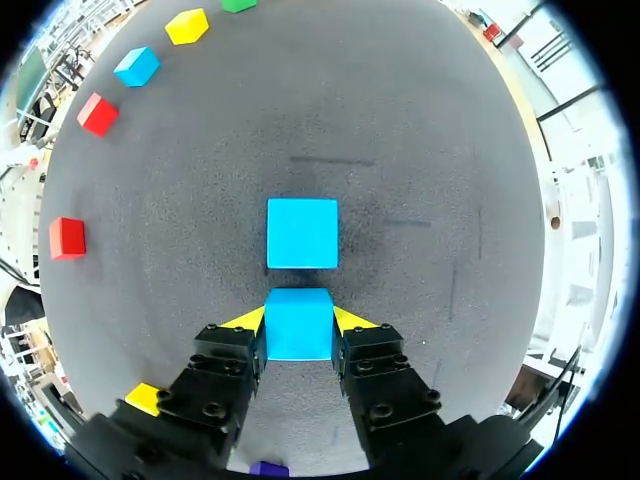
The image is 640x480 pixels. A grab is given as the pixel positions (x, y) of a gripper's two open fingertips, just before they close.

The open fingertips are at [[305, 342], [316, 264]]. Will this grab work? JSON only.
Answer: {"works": false, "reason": "finger_hits_object"}

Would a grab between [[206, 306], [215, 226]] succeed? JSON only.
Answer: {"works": false, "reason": "misses"}

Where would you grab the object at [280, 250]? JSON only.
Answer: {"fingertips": [[252, 235], [351, 236]]}

